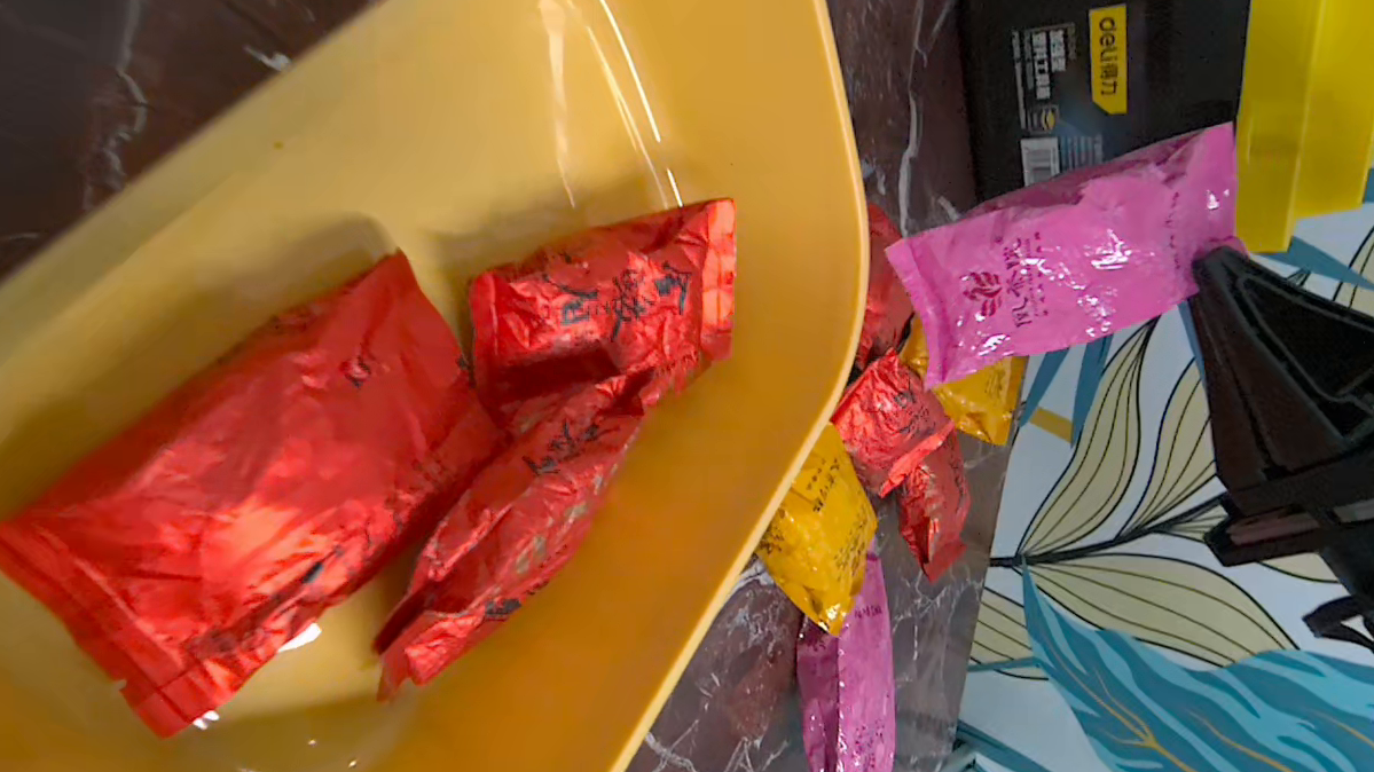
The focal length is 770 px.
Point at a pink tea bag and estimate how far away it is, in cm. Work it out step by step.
Pixel: (1069, 260)
Opposite edges: (1054, 178), (1106, 334)
Apparent span = √((1106 − 1054)² + (334 − 178)²) = 164 px
Physical span ≈ 5.7 cm
Depth = focal length × physical span ÷ apparent span = 770 × 5.7 ÷ 164 = 26.8 cm
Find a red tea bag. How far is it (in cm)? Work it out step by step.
Pixel: (282, 474)
Opposite edges: (180, 387), (338, 602)
Apparent span = √((338 − 180)² + (602 − 387)²) = 267 px
Physical span ≈ 5.3 cm
Depth = focal length × physical span ÷ apparent span = 770 × 5.3 ÷ 267 = 15.3 cm
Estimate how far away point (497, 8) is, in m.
0.207
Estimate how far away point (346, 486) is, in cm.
16.7
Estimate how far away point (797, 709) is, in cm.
42.4
